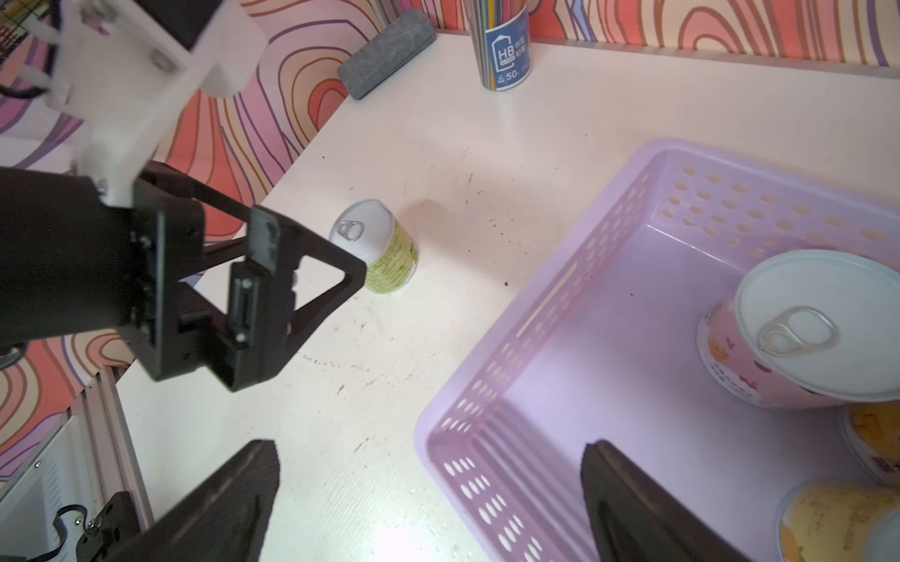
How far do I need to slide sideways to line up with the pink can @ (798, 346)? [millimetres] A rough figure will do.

191 mm to the right

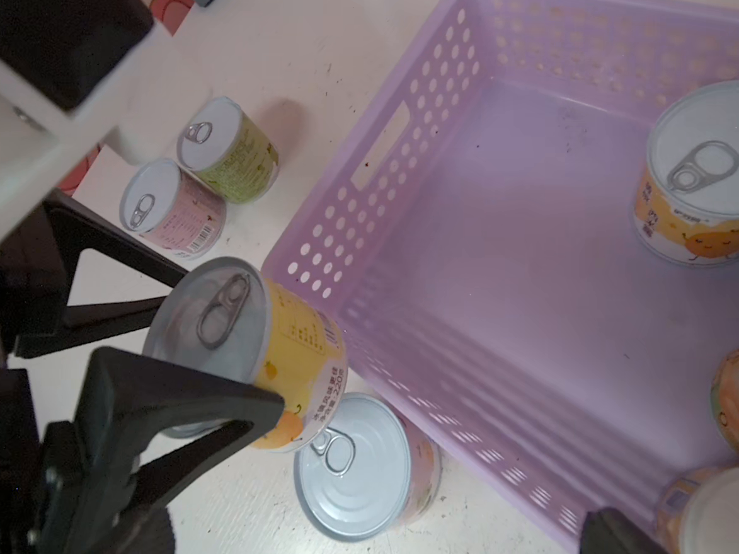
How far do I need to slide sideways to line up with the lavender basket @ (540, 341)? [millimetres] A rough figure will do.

104 mm to the right

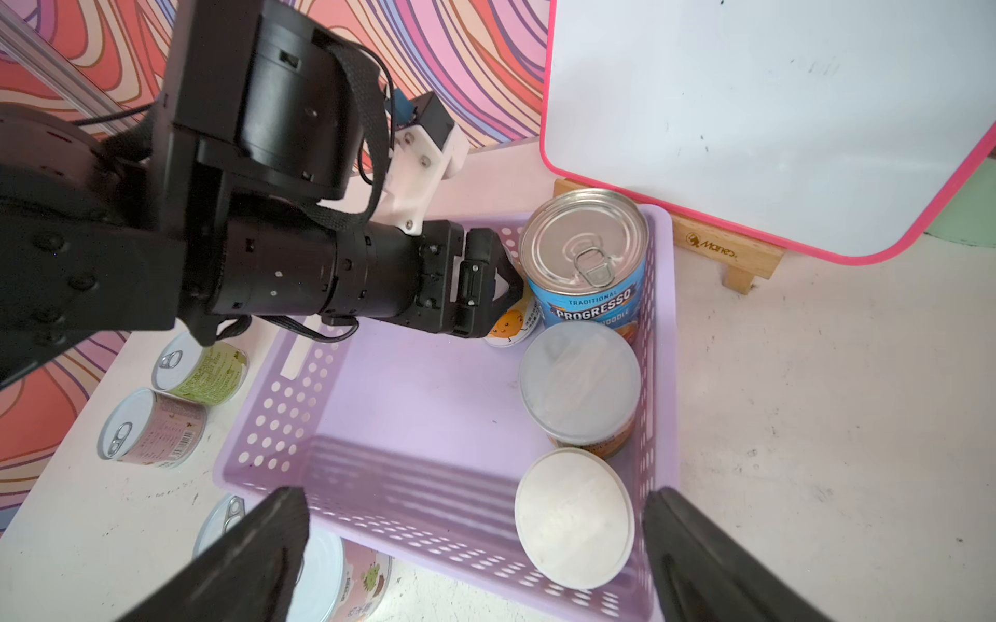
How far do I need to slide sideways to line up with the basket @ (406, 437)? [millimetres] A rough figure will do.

75 mm to the left

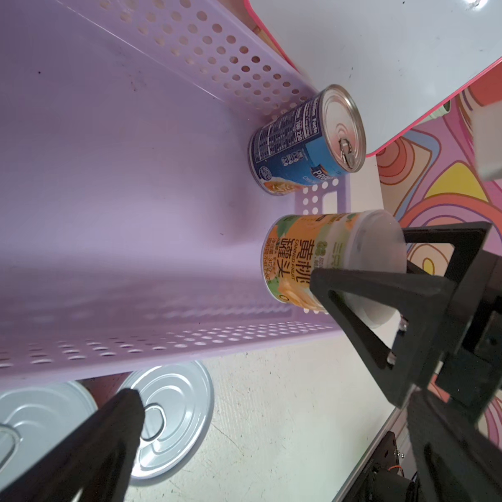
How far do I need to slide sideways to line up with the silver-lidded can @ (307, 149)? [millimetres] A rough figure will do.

35 mm to the right

